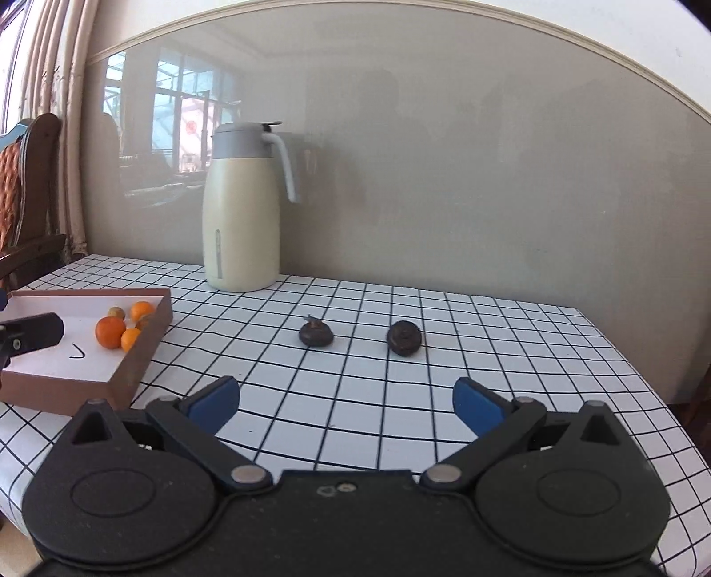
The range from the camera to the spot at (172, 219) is 64.7 cm.
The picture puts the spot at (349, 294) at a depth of 54.9 cm.
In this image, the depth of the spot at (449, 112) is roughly 49.1 cm.
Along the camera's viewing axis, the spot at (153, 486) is 4.6 cm out.
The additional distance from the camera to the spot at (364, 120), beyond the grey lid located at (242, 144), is 7.7 cm.
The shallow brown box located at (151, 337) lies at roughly 33.7 cm from the camera.
